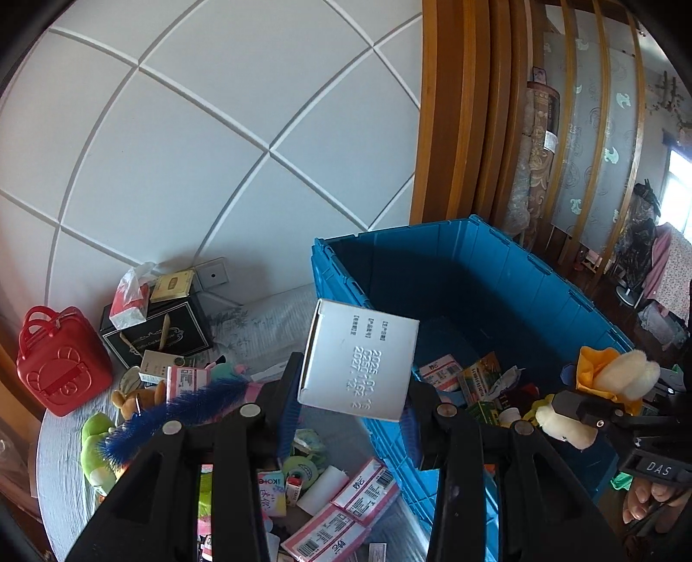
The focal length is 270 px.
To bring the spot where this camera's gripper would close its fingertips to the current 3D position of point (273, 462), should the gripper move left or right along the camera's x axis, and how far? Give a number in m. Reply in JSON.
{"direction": "left", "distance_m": 0.022}

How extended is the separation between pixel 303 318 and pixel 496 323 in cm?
51.7

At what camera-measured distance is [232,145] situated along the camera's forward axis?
51.8cm

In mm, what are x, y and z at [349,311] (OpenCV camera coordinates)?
(1, 6, 87)

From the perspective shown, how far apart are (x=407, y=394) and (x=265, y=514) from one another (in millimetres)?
418

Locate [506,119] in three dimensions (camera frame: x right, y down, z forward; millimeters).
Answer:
(564, -608, 656)

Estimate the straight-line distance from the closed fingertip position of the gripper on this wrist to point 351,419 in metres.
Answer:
0.440

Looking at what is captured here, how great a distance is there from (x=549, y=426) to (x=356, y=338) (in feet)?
0.545

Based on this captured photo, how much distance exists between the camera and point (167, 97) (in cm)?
36.2

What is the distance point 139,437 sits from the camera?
0.890 feet

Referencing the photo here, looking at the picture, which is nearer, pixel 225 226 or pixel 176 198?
pixel 176 198

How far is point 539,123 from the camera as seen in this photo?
2.541 feet

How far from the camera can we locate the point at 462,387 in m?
0.501

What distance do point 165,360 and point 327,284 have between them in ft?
1.547

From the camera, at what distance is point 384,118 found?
652 mm

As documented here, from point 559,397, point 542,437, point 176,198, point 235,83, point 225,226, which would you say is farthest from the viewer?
point 225,226

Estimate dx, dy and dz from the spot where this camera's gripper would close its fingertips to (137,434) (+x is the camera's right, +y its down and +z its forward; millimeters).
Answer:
(-322, 184, 142)

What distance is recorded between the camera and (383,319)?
3.41 inches

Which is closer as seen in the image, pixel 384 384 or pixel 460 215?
pixel 384 384

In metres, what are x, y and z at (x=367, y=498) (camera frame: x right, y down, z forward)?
(0.036, 0.336, 0.339)

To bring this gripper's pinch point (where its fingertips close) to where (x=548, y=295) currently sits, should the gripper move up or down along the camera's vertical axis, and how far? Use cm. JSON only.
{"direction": "up", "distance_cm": 3.0}

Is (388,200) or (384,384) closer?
(384,384)

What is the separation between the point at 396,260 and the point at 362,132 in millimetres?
396

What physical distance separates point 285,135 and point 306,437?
67.3 cm

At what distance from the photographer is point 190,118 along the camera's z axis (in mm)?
424

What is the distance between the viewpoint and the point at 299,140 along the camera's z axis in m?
0.589

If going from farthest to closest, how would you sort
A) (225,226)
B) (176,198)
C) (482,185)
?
(482,185) > (225,226) > (176,198)
